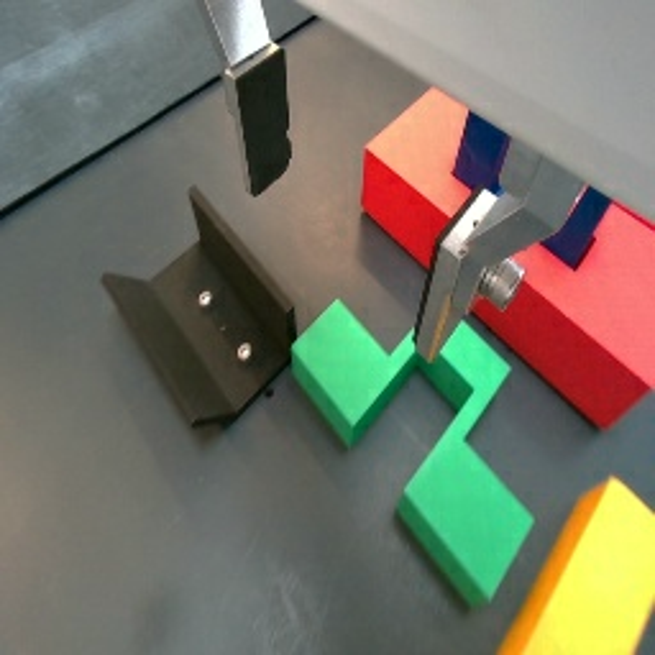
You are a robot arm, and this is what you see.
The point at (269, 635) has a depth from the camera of 22.7 centimetres.
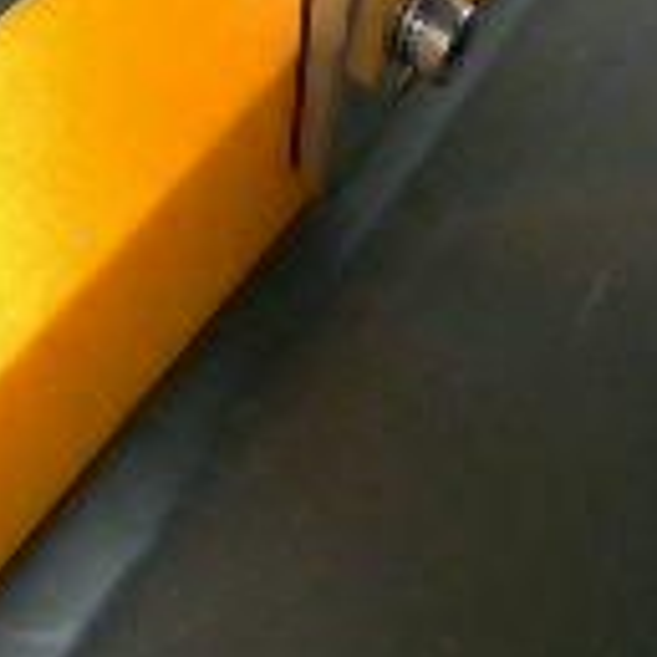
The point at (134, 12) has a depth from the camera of 11.5 centimetres.
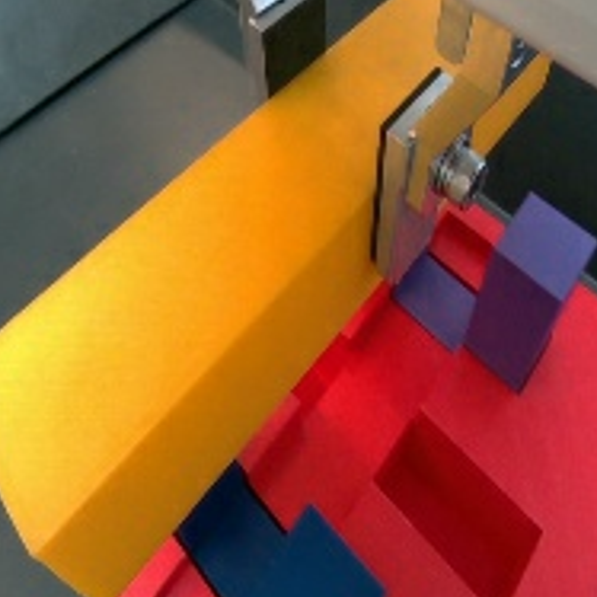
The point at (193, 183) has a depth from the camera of 12.0 centimetres.
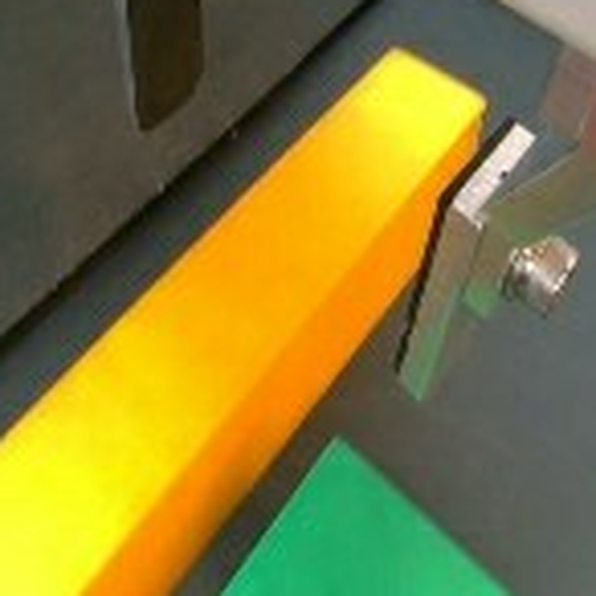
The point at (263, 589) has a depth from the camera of 13.6 centimetres.
